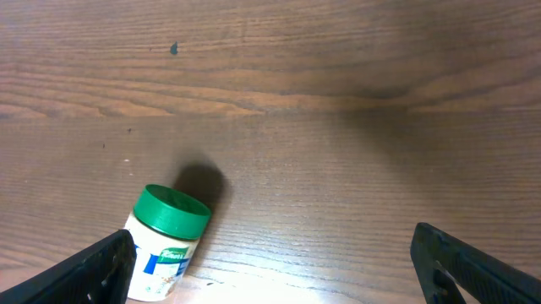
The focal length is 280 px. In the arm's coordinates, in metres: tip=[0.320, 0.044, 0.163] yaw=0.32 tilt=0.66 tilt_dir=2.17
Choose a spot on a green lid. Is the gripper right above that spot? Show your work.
Green lid: at (170, 211)
Where the gripper would land: (307, 223)
Error right in the picture ≈ -0.107 m
Error up in the picture ≈ 0.011 m
Picture right, in the arm's axes = (cos(yaw), sin(yaw)) = (cos(0.32), sin(0.32)) = (0.949, 0.315)
Picture up, in the arm's axes = (-sin(yaw), cos(yaw)) = (-0.315, 0.949)
Move = error right · picture right + error up · picture up = -0.107 · (0.949, 0.315) + 0.011 · (-0.315, 0.949) = (-0.105, -0.023) m
New position = tip + move = (0.320, 0.044) + (-0.105, -0.023) = (0.215, 0.021) m
Distance to move = √((-0.105)² + (-0.023)²) = 0.107 m
Lined up (within 0.02 m)? 0.107 ≥ 0.02, so no
